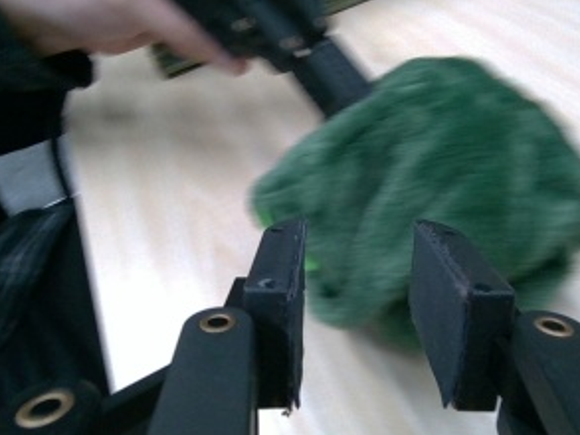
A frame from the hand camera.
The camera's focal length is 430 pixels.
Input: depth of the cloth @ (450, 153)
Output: About 15.1 centimetres.
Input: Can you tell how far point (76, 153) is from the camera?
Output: Point (76, 153) sits about 33.0 centimetres away.
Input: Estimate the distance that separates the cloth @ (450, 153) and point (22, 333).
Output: It comes to 32.1 centimetres.
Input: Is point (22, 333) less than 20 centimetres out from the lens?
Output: No
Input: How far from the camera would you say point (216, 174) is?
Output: It's about 27.9 centimetres away.
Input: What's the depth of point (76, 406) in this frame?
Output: The depth is 5.7 centimetres.
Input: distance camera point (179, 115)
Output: The depth is 33.2 centimetres.
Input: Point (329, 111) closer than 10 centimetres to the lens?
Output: No
